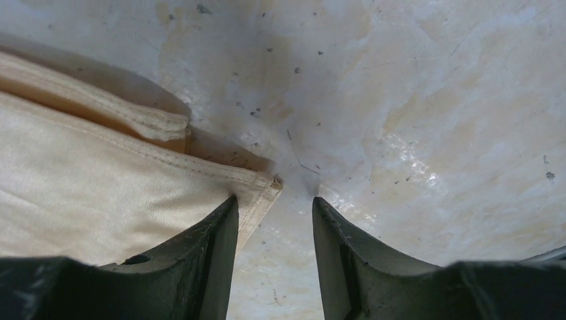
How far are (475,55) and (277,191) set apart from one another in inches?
3.92

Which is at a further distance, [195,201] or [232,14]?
[195,201]

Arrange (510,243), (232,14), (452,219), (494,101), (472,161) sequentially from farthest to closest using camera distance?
(510,243), (452,219), (472,161), (494,101), (232,14)

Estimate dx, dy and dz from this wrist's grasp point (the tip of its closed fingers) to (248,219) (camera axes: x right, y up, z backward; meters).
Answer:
(-0.015, -0.011, -0.009)

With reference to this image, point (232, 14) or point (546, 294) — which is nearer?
point (546, 294)

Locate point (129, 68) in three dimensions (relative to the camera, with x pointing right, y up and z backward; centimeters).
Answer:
(-5.6, 3.4, -10.3)

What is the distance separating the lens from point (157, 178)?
0.137m

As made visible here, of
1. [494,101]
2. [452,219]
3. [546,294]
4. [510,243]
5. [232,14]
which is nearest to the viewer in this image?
[546,294]

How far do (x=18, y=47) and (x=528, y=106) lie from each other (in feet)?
0.639

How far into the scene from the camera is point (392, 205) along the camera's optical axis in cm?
15.9

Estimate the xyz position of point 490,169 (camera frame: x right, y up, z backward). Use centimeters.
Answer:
(10.4, -0.4, -14.3)

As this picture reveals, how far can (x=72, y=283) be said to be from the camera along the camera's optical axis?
3.4cm

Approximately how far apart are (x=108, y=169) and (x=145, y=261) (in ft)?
0.270

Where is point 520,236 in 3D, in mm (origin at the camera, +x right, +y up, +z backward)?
(154, -48, -184)

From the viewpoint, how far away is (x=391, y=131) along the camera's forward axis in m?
0.126

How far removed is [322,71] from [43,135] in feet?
0.390

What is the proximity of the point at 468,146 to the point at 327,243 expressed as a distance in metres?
0.085

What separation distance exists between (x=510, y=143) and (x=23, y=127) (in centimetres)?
21.4

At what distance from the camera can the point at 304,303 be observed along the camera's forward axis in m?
0.240

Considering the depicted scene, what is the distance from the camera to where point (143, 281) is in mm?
44

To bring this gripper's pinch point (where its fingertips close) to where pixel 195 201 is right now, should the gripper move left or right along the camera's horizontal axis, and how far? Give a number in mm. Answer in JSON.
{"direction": "left", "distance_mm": 41}

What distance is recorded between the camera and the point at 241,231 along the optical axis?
0.540 ft

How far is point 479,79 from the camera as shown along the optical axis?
0.363 feet

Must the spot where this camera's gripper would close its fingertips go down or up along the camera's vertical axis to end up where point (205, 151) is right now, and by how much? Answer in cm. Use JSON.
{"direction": "up", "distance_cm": 2.5}

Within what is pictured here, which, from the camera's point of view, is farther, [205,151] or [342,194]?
[342,194]

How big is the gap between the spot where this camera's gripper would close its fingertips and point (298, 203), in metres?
0.014

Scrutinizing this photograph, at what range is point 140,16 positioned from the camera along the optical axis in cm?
9.2
